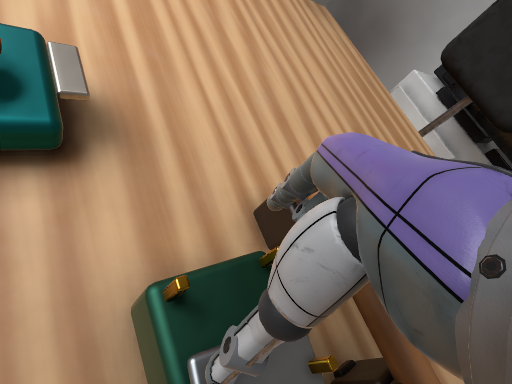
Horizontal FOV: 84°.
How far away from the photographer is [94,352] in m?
0.192

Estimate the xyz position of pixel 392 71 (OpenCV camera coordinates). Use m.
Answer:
(0.983, -0.868, 2.065)

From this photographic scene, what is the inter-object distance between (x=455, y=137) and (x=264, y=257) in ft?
4.459

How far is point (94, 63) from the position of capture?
32.1 cm

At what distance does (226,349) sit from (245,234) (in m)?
0.181

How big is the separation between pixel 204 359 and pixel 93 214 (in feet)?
0.493

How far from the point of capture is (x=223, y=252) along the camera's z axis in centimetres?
28.0

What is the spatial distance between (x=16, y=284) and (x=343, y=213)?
8.59 inches

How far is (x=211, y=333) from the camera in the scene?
0.583 feet

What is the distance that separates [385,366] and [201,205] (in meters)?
0.219

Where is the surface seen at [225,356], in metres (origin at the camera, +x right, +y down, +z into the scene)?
(-0.013, 0.071, 0.124)

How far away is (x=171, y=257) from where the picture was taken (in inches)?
9.90

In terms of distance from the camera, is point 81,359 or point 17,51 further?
point 17,51

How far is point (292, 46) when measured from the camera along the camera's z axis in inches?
24.87

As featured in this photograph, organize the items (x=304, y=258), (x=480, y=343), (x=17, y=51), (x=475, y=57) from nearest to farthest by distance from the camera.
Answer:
(x=480, y=343)
(x=304, y=258)
(x=17, y=51)
(x=475, y=57)

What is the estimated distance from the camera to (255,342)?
0.115 meters

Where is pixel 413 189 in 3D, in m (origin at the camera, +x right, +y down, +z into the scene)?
(0.037, -0.001, 0.068)

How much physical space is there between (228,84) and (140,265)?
0.990 ft

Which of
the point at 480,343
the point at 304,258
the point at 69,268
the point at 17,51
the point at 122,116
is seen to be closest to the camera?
the point at 480,343

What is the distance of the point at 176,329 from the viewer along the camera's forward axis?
0.554 ft

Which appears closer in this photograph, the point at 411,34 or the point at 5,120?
the point at 5,120

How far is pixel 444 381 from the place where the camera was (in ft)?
1.122

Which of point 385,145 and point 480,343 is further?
point 385,145
